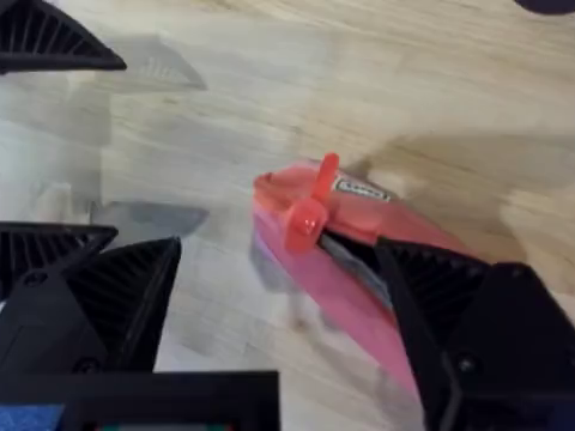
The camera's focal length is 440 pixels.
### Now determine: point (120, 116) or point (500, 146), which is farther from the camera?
point (120, 116)

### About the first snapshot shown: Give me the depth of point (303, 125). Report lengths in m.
0.334 m

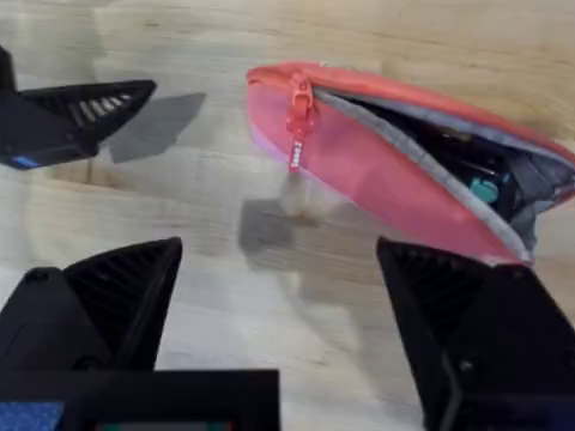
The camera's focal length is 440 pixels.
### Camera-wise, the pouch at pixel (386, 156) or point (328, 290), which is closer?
the pouch at pixel (386, 156)

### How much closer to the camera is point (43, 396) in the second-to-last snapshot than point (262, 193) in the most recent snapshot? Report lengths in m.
0.274 m

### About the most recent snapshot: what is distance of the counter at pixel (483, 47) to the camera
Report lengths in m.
0.338 m

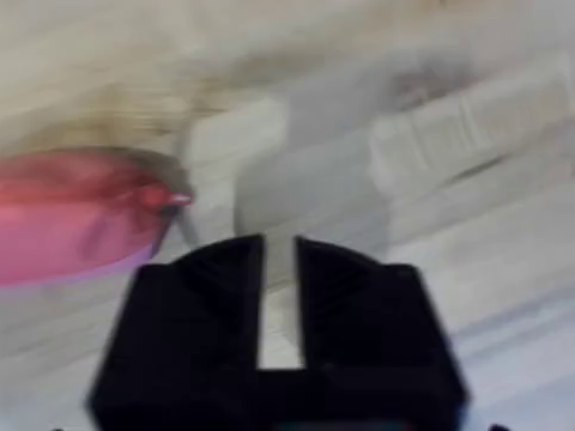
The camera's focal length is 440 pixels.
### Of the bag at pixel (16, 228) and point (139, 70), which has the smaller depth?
the bag at pixel (16, 228)

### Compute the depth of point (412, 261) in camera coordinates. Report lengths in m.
0.337 m

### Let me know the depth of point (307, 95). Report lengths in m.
0.314 m

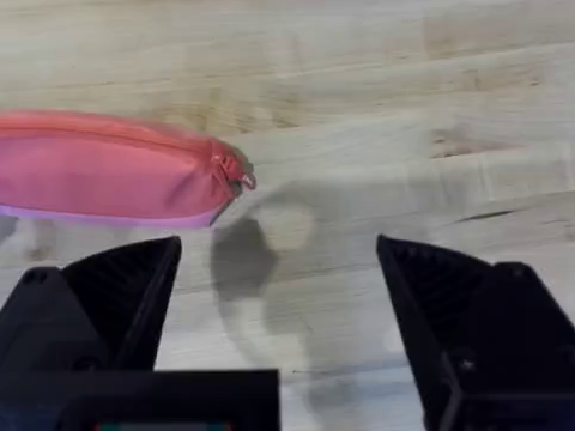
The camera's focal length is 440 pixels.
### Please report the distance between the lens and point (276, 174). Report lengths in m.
0.396 m

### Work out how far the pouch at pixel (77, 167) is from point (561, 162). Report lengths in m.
0.415 m

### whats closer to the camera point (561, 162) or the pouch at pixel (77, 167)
the pouch at pixel (77, 167)

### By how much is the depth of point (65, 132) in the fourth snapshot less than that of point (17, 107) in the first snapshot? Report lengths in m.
0.087 m

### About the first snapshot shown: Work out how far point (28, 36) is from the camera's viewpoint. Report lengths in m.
0.239 m

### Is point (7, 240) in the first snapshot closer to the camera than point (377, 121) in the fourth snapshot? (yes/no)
yes

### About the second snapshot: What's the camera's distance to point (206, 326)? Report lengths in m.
0.390 m

